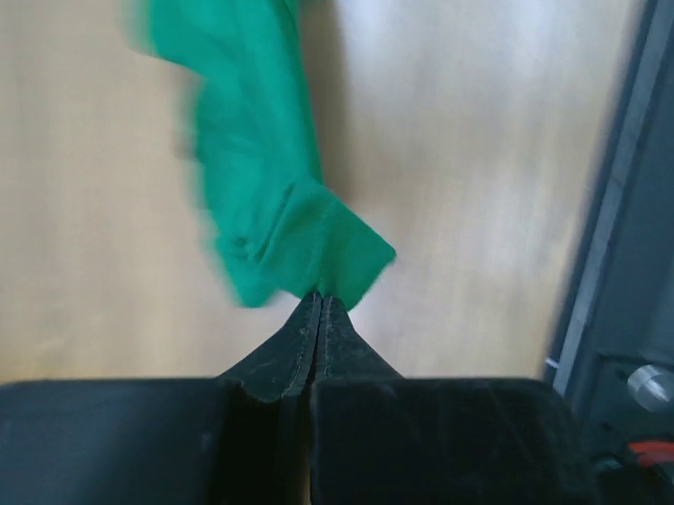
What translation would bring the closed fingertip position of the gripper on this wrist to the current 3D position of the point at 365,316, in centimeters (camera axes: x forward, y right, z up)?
(15.3, 2.5, -2.6)

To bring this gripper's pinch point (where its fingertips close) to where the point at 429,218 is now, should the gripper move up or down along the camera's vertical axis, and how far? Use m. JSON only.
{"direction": "up", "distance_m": 0.043}

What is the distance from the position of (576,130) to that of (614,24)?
0.198ft

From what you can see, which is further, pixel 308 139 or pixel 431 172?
pixel 431 172

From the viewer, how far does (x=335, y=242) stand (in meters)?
0.15

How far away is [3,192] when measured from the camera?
329 millimetres

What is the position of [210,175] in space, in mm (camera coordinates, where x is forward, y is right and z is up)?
(286, -90, 58)

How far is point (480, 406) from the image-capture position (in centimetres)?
3.2

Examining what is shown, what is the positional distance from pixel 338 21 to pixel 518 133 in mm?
134

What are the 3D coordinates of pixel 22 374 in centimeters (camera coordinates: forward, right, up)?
(36.9, -28.7, -10.5)

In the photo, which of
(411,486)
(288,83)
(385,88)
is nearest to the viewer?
(411,486)

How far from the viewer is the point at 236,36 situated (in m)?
0.25

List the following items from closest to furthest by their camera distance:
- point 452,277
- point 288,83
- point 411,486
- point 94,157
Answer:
point 411,486
point 288,83
point 452,277
point 94,157

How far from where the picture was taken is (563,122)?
253 mm

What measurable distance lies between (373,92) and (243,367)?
9.01 inches

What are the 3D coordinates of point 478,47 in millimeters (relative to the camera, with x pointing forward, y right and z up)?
(251, 85, 129)

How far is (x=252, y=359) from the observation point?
0.289 ft

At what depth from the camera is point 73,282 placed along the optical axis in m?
0.34

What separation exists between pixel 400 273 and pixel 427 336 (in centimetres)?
5.1

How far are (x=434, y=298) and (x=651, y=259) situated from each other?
139 mm

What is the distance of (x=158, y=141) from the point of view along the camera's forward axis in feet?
0.98

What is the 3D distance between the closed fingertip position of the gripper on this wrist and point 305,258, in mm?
18

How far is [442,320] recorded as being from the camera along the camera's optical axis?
0.964ft

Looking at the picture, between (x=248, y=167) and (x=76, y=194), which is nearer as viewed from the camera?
(x=248, y=167)

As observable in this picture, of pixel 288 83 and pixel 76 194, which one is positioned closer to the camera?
pixel 288 83

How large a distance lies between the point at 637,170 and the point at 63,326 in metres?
0.45

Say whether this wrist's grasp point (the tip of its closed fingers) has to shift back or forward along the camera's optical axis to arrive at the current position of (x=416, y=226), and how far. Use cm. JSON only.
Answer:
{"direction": "forward", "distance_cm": 13.2}
